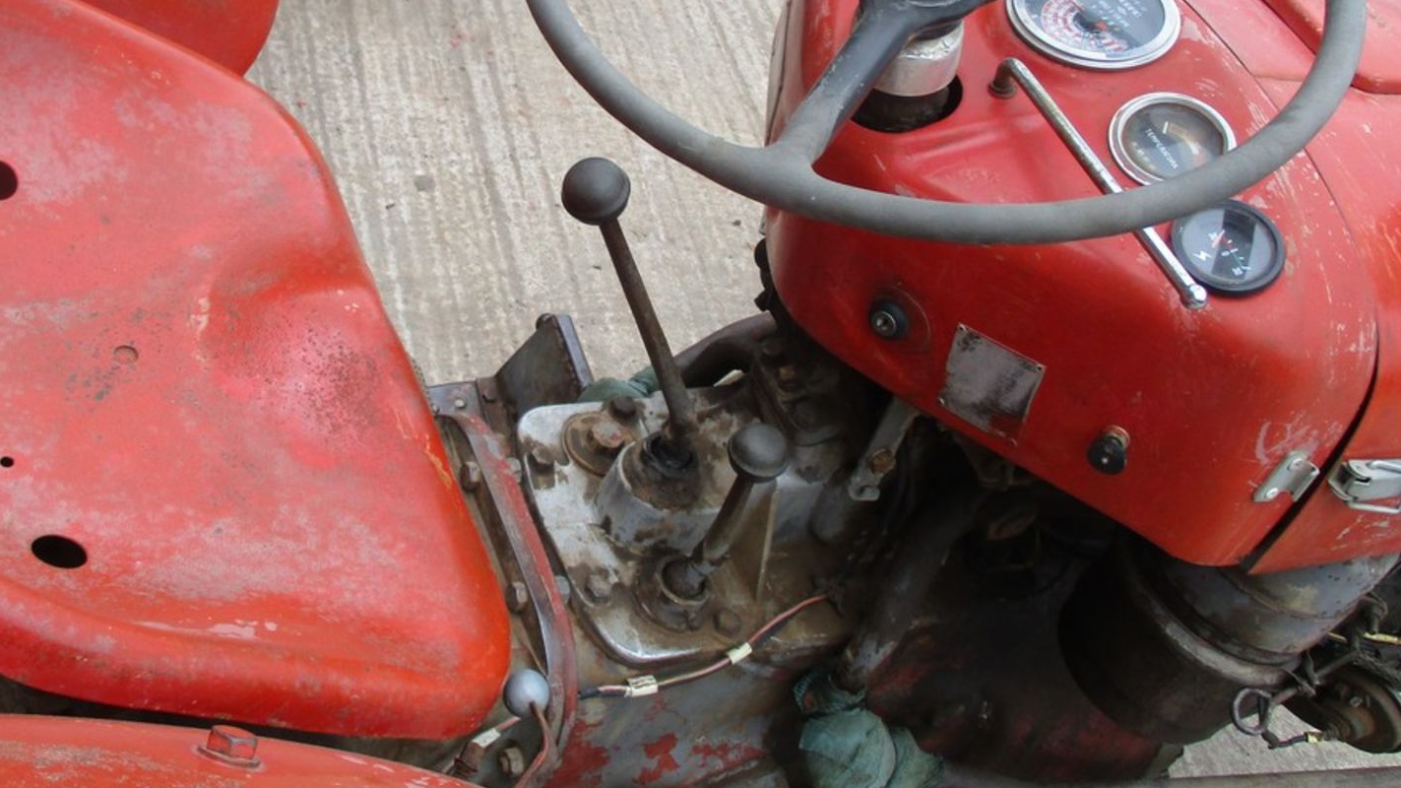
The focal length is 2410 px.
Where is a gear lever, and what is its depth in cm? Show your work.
Pixel: (604, 213)
Edge pixels: (585, 157), (687, 470)
Size in pixels = √((687 − 585)² + (470 − 157)²) = 329 px
Actual size ≈ 19.6 cm
Depth = focal length × actual size / size in pixels = 2410 × 19.6 / 329 = 143.6 cm
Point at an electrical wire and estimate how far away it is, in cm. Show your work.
Pixel: (691, 675)
Edge pixels: (577, 697), (825, 597)
Size in pixels = √((825 − 577)² + (697 − 597)²) = 267 px
Actual size ≈ 15.7 cm
Depth = focal length × actual size / size in pixels = 2410 × 15.7 / 267 = 141.7 cm
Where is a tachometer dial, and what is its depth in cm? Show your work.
Pixel: (1099, 21)
Edge pixels: (1010, 21), (1178, 21)
Size in pixels = 1178 − 1010 = 168 px
Actual size ≈ 9.6 cm
Depth = focal length × actual size / size in pixels = 2410 × 9.6 / 168 = 137.7 cm
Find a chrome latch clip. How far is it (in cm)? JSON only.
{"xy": [1384, 484], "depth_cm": 131.5}
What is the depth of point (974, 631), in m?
1.583
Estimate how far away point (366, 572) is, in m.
1.248
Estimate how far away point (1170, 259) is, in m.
1.258
